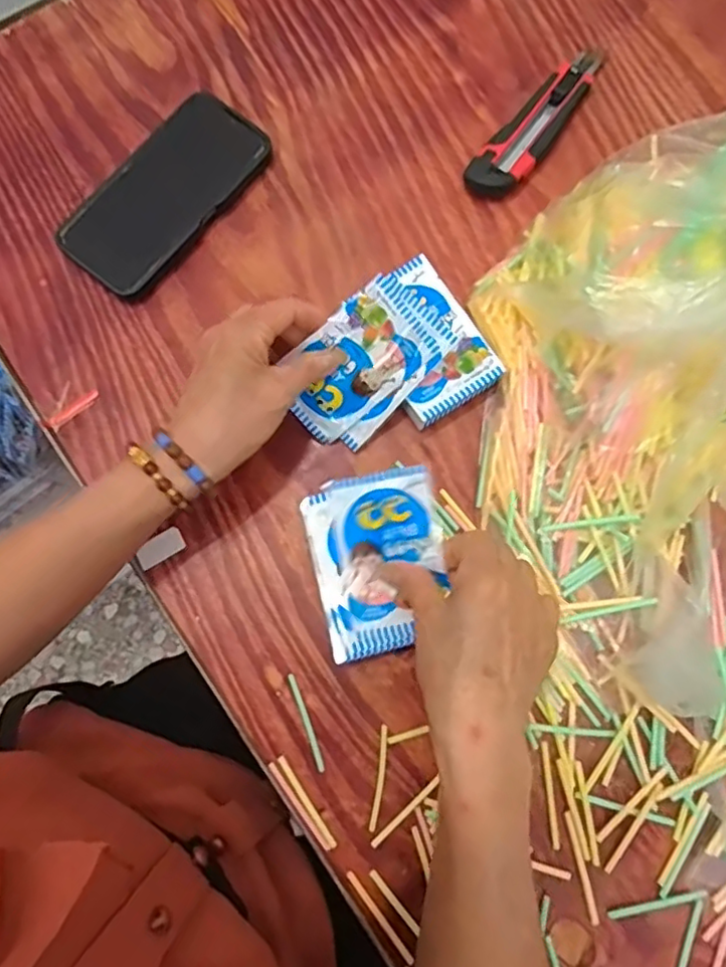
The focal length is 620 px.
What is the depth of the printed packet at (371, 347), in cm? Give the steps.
Edges: (419, 302), (304, 427)
Real size parallel to the image plane ≈ 11.4 cm
Size in pixels = √((419 - 304)² + (427 - 302)²) = 170 px
Distance from the camera = focal length · real size / size in pixels = 620 · 11.4 / 170 = 41.6 cm
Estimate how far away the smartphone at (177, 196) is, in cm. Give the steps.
Edges: (245, 117), (88, 275)
Real size parallel to the image plane ≈ 16.7 cm
Size in pixels = √((245 - 88)² + (275 - 117)²) = 223 px
Distance from the camera = focal length · real size / size in pixels = 620 · 16.7 / 223 = 46.4 cm
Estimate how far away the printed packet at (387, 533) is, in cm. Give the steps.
Edges: (361, 477), (400, 649)
Real size parallel to the image plane ≈ 11.4 cm
Size in pixels = √((400 - 361)² + (649 - 477)²) = 176 px
Distance from the camera = focal length · real size / size in pixels = 620 · 11.4 / 176 = 40.2 cm
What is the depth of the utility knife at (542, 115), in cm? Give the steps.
Edges: (603, 55), (473, 194)
Real size parallel to the image plane ≈ 14.9 cm
Size in pixels = √((603 - 473)² + (194 - 55)²) = 190 px
Distance from the camera = focal length · real size / size in pixels = 620 · 14.9 / 190 = 48.6 cm
